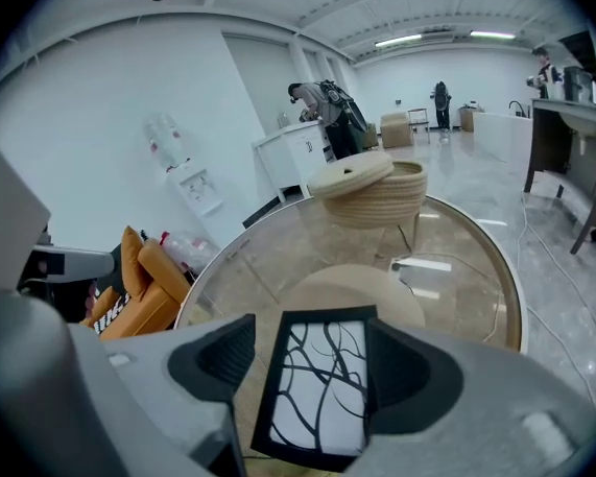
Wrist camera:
Give the depth of the point at x=385, y=162 relative to the camera.
Answer: I'd say 0.21 m.
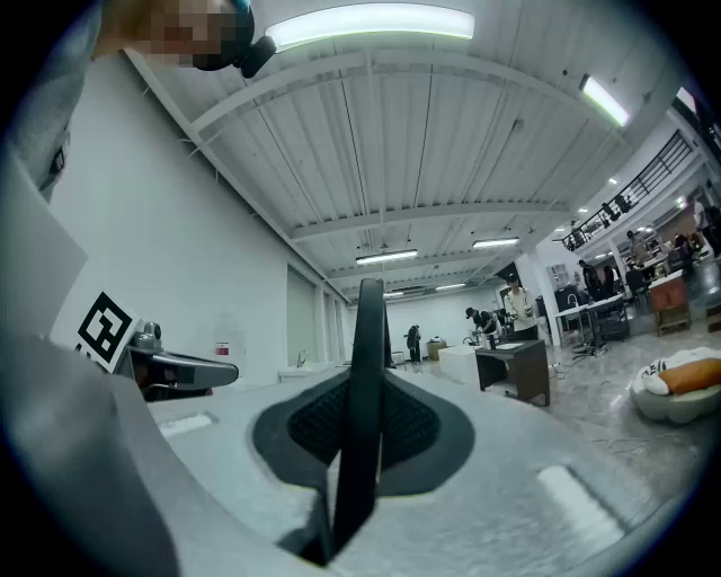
Give the depth of the point at x=328, y=255 relative to the camera.
Answer: I'd say 3.61 m.
